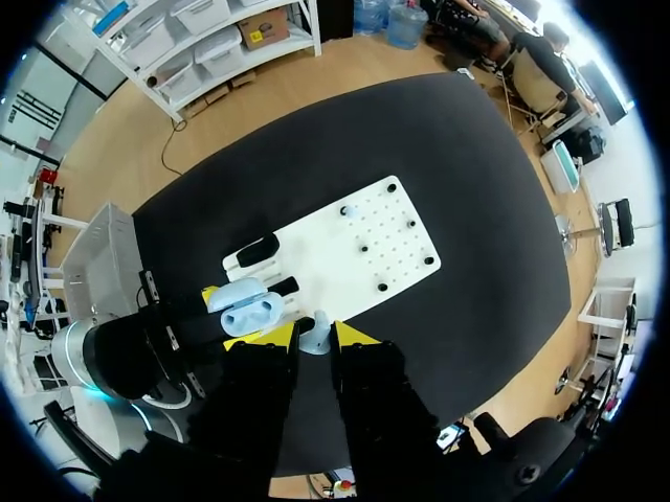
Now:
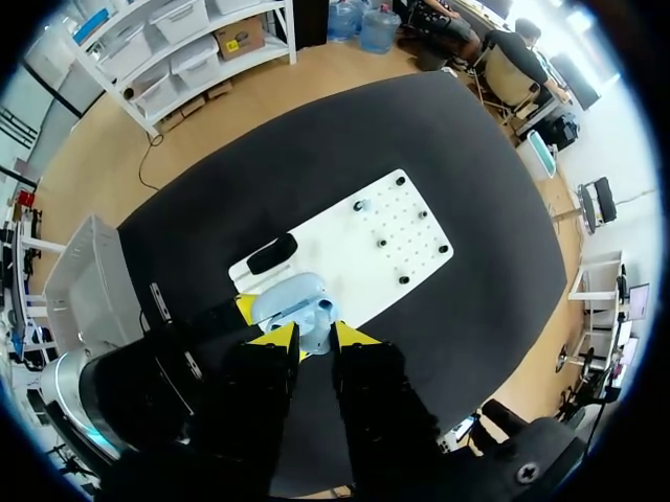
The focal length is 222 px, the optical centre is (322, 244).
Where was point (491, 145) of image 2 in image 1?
[501, 155]
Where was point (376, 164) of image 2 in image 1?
[371, 169]
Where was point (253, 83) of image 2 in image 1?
[278, 73]
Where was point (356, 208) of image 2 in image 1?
[342, 213]
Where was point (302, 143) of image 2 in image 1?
[299, 146]
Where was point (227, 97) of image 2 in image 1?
[251, 87]
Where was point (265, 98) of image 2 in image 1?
[288, 90]
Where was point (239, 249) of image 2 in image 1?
[233, 242]
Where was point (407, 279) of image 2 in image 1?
[386, 287]
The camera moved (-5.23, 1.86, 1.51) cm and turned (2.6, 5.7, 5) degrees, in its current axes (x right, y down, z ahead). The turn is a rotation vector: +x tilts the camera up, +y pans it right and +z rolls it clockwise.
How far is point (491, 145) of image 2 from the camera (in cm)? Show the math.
In image 1: (501, 155)
Lens distortion: too large to triangulate
Depth ≈ 34.3 cm
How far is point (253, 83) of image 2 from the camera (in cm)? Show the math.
In image 1: (278, 73)
Lens distortion: too large to triangulate
Depth ≈ 118.0 cm
